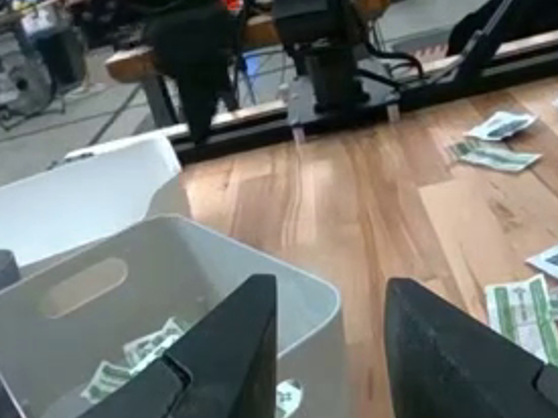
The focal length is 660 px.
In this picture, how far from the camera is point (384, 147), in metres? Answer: Depth: 0.629 m.
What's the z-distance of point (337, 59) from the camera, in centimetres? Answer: 70.0 cm.
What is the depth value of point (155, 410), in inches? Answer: About 2.5 in from the camera.
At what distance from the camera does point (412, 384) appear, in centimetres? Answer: 9.1 cm.
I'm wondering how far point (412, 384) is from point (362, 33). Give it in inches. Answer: Approximately 26.0 in.
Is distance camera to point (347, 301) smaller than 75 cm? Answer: Yes.
